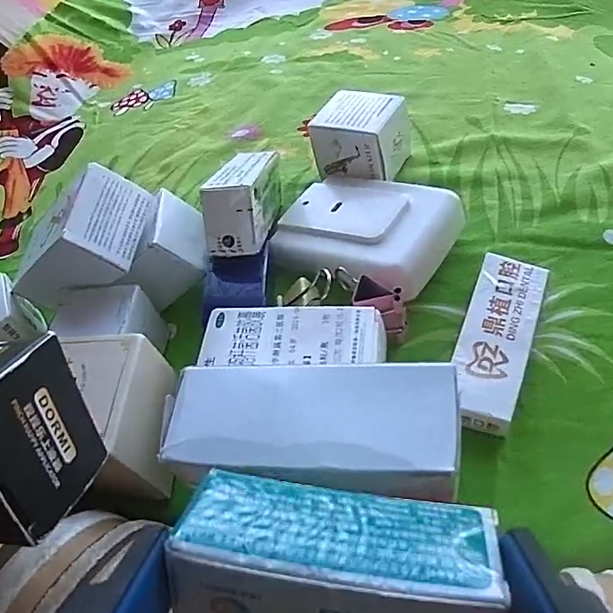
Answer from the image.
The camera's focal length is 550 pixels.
**Because of the slim white carton at pixel 499,338, which side of the frame is the safe lane, left or right?**
left

**Ignoring the half of the frame that the slim white carton at pixel 499,338 is in, which half remains to look at, right or left?**
left

